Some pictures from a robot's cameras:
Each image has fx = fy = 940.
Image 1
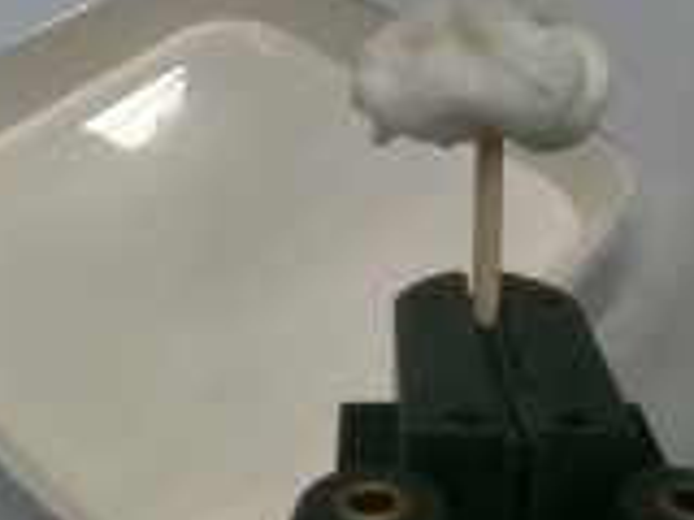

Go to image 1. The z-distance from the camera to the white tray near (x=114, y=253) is 22.0 cm.
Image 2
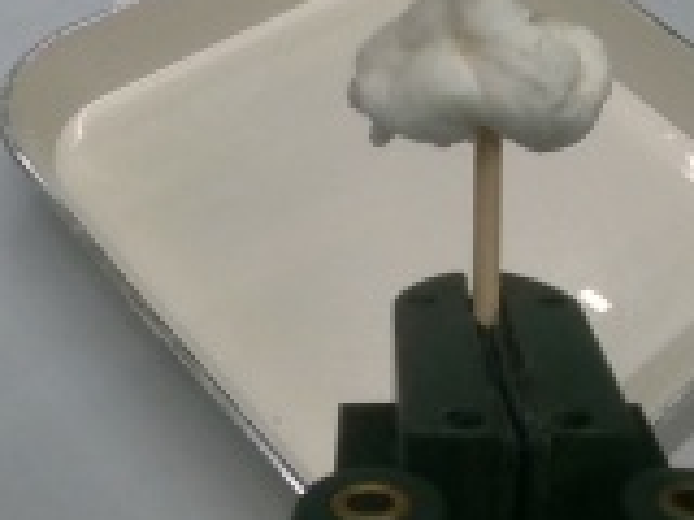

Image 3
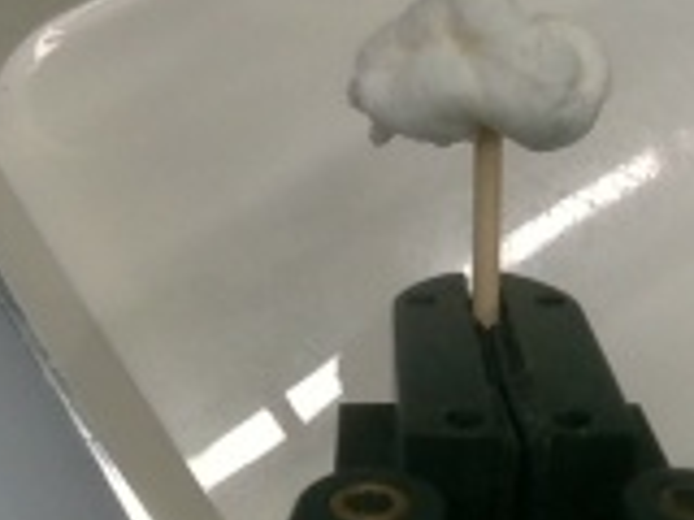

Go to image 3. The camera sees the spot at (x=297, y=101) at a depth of 15.8 cm.
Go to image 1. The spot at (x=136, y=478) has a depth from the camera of 18.1 cm.
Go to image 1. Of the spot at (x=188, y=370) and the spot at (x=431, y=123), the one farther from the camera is the spot at (x=188, y=370).
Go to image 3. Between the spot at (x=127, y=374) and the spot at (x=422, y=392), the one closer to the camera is the spot at (x=422, y=392).
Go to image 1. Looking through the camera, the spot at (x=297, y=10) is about 27.1 cm away.
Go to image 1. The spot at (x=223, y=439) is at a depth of 18.7 cm.
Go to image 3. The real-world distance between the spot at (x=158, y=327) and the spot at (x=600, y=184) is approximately 7.5 cm.
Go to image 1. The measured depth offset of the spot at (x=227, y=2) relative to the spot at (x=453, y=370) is 18.7 cm.
